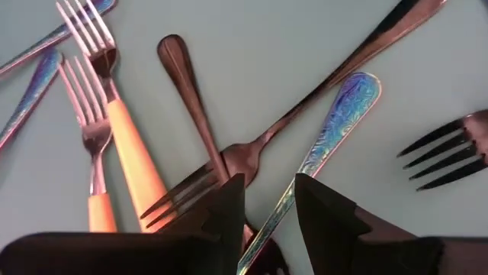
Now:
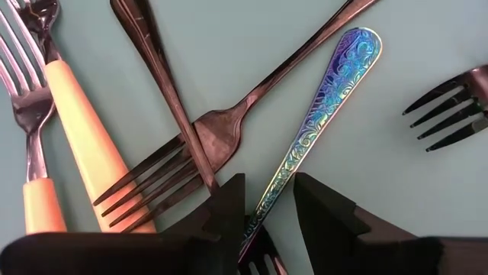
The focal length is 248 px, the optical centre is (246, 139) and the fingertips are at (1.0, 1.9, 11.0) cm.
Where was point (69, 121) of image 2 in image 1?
[123, 149]
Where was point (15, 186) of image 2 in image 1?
[78, 200]
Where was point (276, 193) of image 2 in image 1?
[282, 214]
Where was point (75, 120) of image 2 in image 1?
[128, 148]
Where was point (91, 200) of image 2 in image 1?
[137, 215]
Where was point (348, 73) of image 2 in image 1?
[349, 113]
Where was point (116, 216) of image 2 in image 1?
[156, 228]
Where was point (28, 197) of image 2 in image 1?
[91, 209]
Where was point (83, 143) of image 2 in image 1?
[132, 166]
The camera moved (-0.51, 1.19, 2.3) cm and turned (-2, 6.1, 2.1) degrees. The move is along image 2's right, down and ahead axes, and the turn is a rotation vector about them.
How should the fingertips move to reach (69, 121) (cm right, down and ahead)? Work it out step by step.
Match in image 1: (123, 149)
Lens distortion: small
Without the rotation = (123, 149) rotated by (2, -6.1, -2.1) degrees = (89, 146)
Shift in y = 146 - 121 = 25 px
Pixels from centre = 146 - 139 = 7 px
Depth = (focal length * move down - pixels from centre * move ahead) / shift = (248 * 1.19 - 7 * 2.3) / 25 = (295.12 - 16.1) / 25 = 279.02 / 25 = 11.2 cm
Right of the camera = (x - centre x) * depth / focal length = (69 - 246) * 11.2 / 248 = -8.0 cm
Down from the camera = (y - centre y) * depth / focal length = (121 - 139) * 11.2 / 248 = -0.8 cm
From the fingertips = (right, down, depth) - fingertips = (-8.0, -0.8, 11.2) - (1.0, 1.9, 11.0) = (-9.0, -2.7, 0.2) cm
Is that point where the fingertips would close? no
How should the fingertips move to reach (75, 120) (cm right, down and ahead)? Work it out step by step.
Match in image 1: (128, 148)
Lens distortion: small
Without the rotation = (128, 148) rotated by (2, -6.1, -2.1) degrees = (94, 145)
Shift in y = 145 - 120 = 25 px
Pixels from centre = 145 - 139 = 6 px
Depth = (focal length * move down - pixels from centre * move ahead) / shift = (248 * 1.19 - 6 * 2.3) / 25 = (295.12 - 13.8) / 25 = 281.32 / 25 = 11.3 cm
Right of the camera = (x - centre x) * depth / focal length = (75 - 246) * 11.3 / 248 = -7.8 cm
Down from the camera = (y - centre y) * depth / focal length = (120 - 139) * 11.3 / 248 = -0.9 cm
From the fingertips = (right, down, depth) - fingertips = (-7.8, -0.9, 11.3) - (1.0, 1.9, 11.0) = (-8.8, -2.8, 0.3) cm
Is that point where the fingertips would close? no
